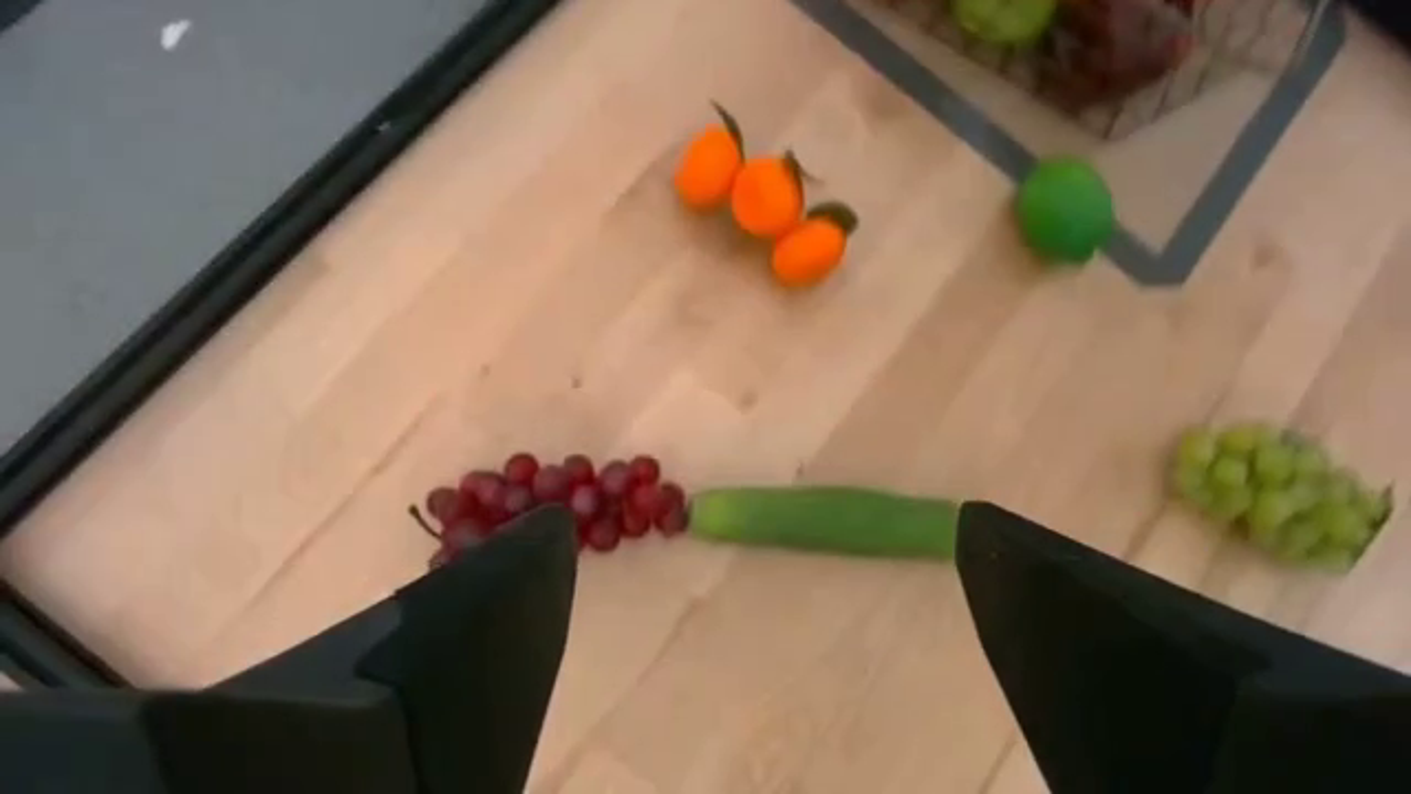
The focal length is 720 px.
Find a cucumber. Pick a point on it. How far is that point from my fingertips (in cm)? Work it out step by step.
Where the fingertips would meet: pixel (777, 528), depth ~ 11.0 cm
Cucumber: pixel (860, 521), depth ~ 38.3 cm
Forward = object depth - fingertip depth = 38.3 - 11.0 = 27.3 cm
Right of the fingertips ~ 7.0 cm
Down from the fingertips ~ 4.4 cm
Straight-line distance = sqrt(forward**2 + right**2 + down**2) = sqrt(27.3**2 + 7.0**2 + 4.4**2) = 28.5 cm
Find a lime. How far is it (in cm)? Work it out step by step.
Location: (1065, 197)
Edges: (1065, 159), (1065, 261)
Apparent size = 261 - 159 = 102 px
Actual size ~ 6.0 cm
Distance from the camera = focal length * actual size / apparent size = 720 * 6.0 / 102 = 42.4 cm
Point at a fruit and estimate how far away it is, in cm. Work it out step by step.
Location: (766, 195)
Edges: (766, 157), (766, 237)
Apparent size = 237 - 157 = 80 px
Actual size ~ 4.2 cm
Distance from the camera = focal length * actual size / apparent size = 720 * 4.2 / 80 = 37.8 cm
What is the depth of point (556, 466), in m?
0.361
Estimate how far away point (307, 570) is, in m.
0.374
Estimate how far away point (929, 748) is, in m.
0.400
